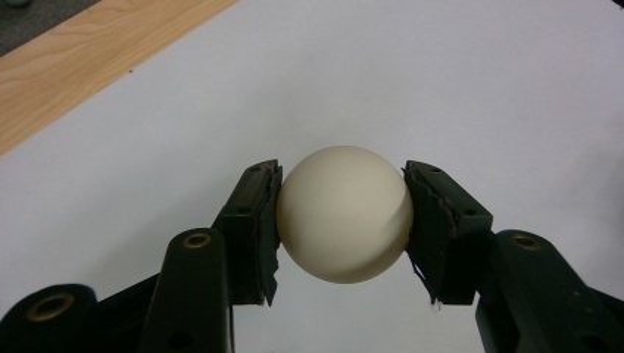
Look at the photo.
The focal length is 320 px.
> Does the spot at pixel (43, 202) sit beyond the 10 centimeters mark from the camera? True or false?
True.
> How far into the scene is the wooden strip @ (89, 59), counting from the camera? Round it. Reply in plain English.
It's roughly 28 centimeters from the lens.
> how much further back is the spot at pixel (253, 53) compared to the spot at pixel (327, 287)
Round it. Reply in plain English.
Close to 5 centimeters.
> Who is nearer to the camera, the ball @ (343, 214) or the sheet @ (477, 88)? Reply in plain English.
Should be the ball.
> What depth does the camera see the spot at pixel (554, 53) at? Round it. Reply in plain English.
30 centimeters.
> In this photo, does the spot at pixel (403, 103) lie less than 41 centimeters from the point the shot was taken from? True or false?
True.
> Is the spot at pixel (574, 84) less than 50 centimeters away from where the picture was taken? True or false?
True.
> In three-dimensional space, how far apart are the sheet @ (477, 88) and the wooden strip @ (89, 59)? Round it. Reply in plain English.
About 35 centimeters.
